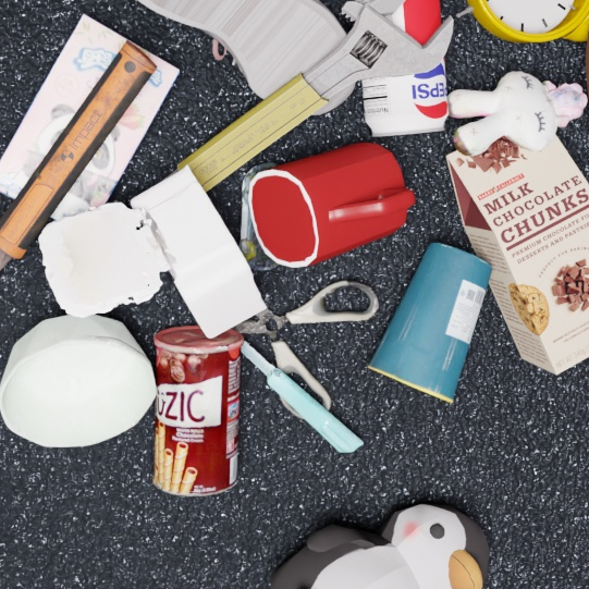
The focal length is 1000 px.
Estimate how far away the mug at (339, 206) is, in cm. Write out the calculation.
Opposite edges: (241, 233), (412, 191)
True size ≈ 13.9 cm
Apparent size = √((412 - 241)² + (233 - 191)²) = 176 px
Depth = focal length × true size / apparent size = 1000 × 13.9 / 176 = 79.0 cm
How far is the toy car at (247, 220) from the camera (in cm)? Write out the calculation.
Opposite edges: (258, 164), (258, 271)
True size ≈ 8.9 cm
Apparent size = 271 - 164 = 107 px
Depth = focal length × true size / apparent size = 1000 × 8.9 / 107 = 83.2 cm
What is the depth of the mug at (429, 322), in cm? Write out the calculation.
Opposite edges: (469, 252), (410, 387)
True size ≈ 12.6 cm
Apparent size = √((469 - 410)² + (387 - 252)²) = 147 px
Depth = focal length × true size / apparent size = 1000 × 12.6 / 147 = 85.7 cm
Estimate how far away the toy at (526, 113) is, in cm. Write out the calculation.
Opposite edges: (448, 112), (587, 101)
True size ≈ 11.8 cm
Apparent size = √((587 - 448)² + (112 - 101)²) = 139 px
Depth = focal length × true size / apparent size = 1000 × 11.8 / 139 = 84.9 cm
